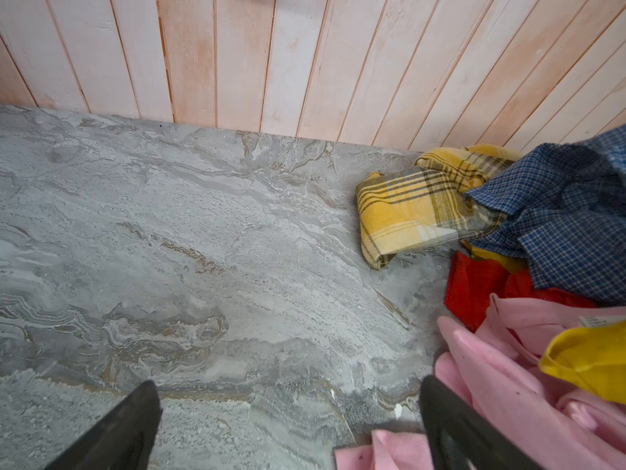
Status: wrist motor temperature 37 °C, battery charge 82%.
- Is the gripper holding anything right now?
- No, it looks empty
- Let me know the depth of the cloth at column 579, row 227.
- roughly 258 mm
- What depth would a depth sensor at the camera report for the spot at column 490, row 387?
- roughly 222 mm
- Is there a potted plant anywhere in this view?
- No
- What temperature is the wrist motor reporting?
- 37 °C
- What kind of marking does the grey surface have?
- Marble-like swirls and veins
